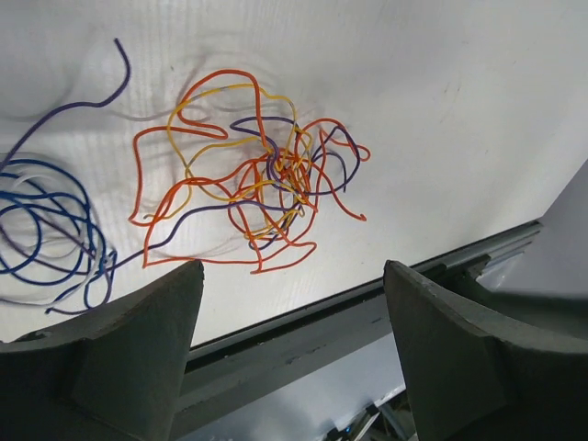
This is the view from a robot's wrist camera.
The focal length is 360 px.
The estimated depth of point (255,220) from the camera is 26 cm.
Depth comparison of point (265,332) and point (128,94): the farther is point (265,332).
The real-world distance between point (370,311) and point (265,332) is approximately 18 cm.
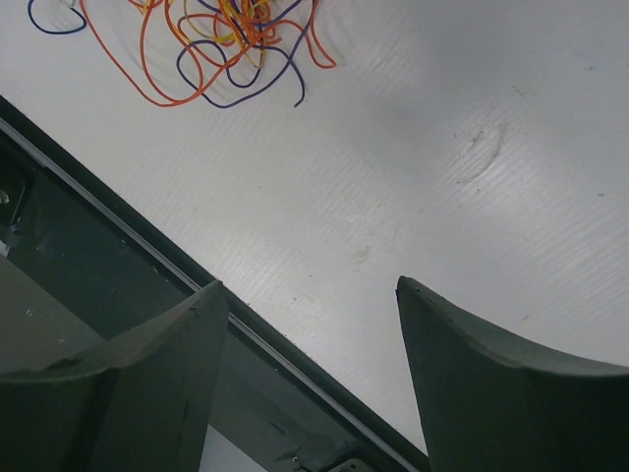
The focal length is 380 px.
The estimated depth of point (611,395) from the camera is 5 cm.
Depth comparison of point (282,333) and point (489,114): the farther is point (282,333).
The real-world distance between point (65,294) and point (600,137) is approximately 49 cm.
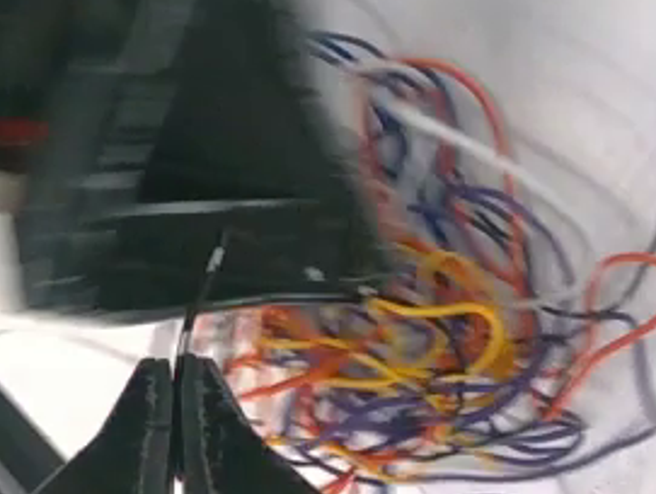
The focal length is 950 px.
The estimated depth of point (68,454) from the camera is 31 cm.
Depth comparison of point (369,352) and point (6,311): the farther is point (6,311).
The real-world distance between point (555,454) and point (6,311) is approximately 19 cm.
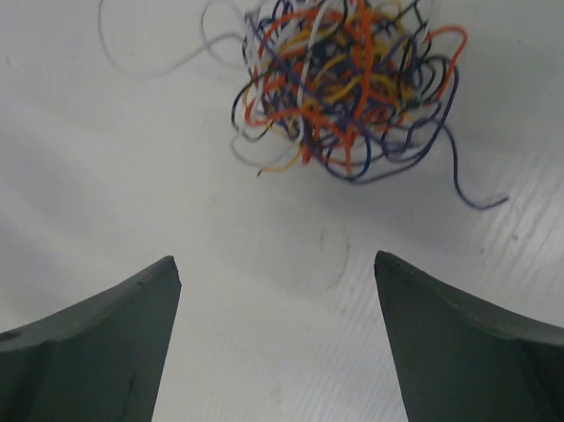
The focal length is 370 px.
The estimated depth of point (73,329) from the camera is 8 cm.
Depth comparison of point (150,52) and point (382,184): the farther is point (150,52).
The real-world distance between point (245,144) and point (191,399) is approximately 20 cm.
